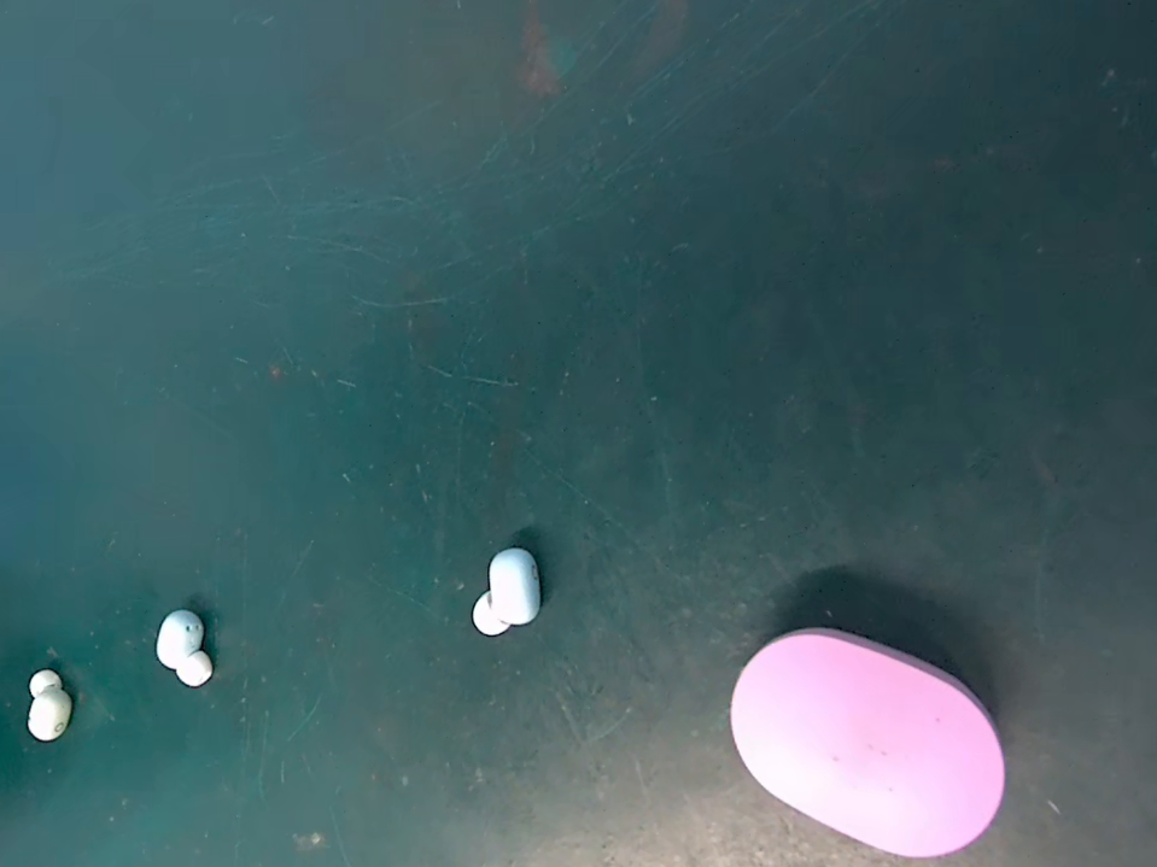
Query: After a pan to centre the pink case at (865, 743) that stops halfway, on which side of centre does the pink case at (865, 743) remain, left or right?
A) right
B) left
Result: A) right
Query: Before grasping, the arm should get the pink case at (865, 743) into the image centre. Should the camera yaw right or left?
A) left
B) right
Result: B) right
